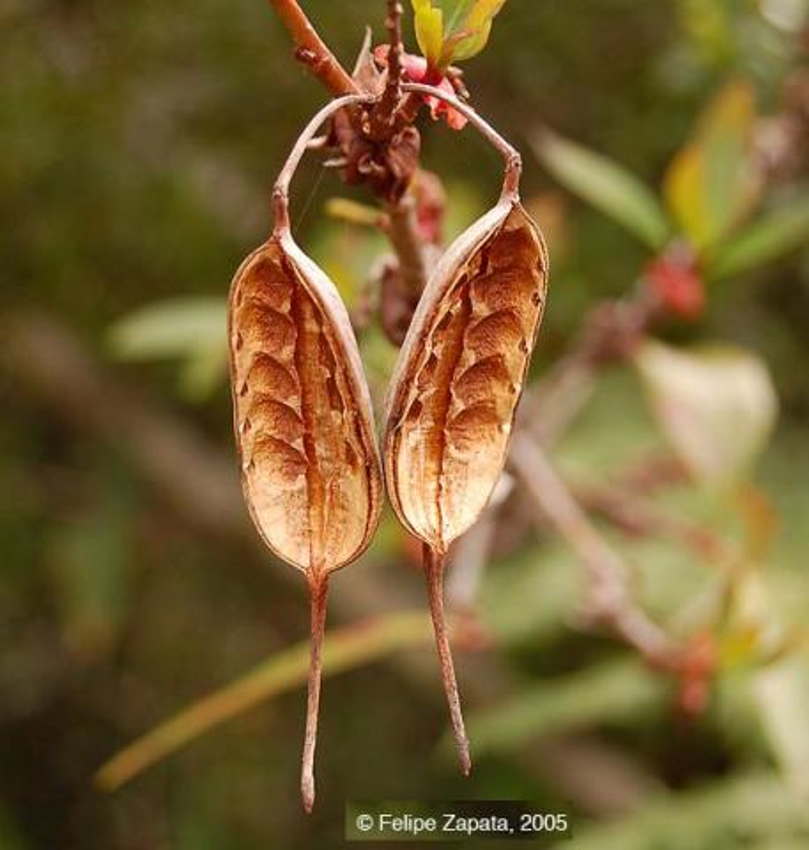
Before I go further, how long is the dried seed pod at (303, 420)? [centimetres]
7 cm

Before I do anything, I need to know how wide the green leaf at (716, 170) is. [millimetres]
13 mm

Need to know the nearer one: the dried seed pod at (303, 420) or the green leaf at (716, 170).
the dried seed pod

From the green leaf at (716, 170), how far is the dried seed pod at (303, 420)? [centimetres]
13 cm

